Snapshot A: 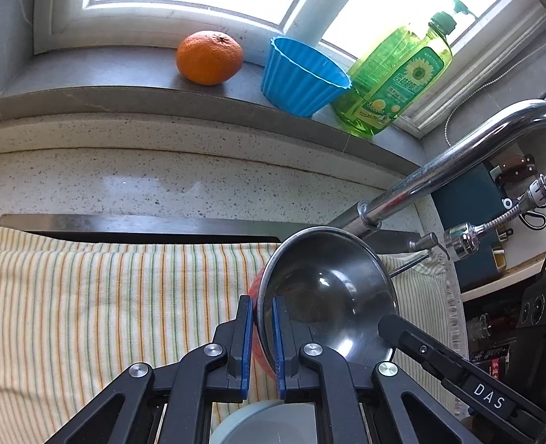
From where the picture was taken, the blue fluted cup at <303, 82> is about 23.0 cm away.
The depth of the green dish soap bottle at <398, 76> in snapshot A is 24.3 cm.
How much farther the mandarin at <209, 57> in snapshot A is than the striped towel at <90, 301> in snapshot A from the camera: 5.1 cm.
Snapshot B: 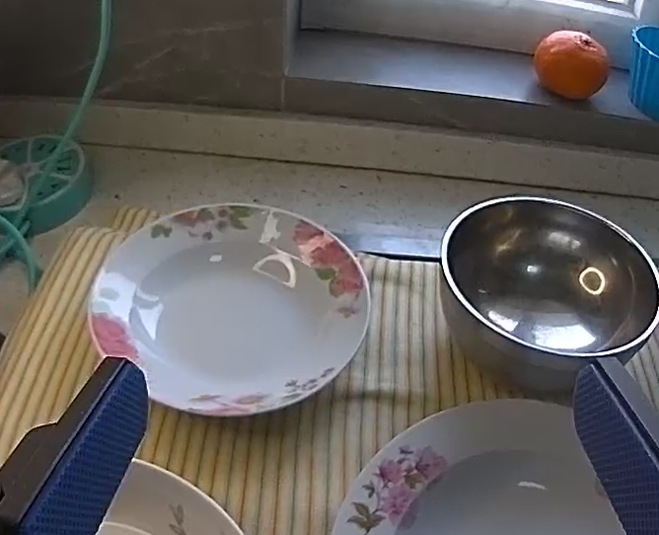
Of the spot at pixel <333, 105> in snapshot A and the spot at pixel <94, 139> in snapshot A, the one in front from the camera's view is the spot at pixel <94, 139> in snapshot A.
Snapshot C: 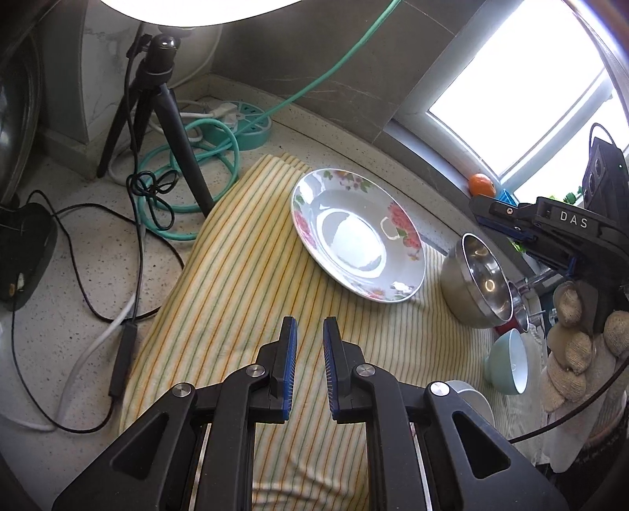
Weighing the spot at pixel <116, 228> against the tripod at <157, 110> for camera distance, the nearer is the tripod at <157, 110>.
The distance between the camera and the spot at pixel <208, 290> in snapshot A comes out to 19.9 cm.
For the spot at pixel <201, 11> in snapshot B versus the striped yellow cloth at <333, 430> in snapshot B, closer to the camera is the striped yellow cloth at <333, 430> in snapshot B.
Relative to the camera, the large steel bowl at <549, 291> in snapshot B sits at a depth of 38.6 cm.
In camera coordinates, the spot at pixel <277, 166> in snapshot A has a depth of 35.1 cm.
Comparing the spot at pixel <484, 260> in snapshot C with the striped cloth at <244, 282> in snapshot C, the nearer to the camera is the striped cloth at <244, 282> in snapshot C.
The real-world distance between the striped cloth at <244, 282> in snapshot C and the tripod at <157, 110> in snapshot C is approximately 16.9 cm.
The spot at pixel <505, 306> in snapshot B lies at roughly 38.5 cm from the camera.
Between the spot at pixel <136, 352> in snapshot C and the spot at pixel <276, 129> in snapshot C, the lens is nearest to the spot at pixel <136, 352> in snapshot C.
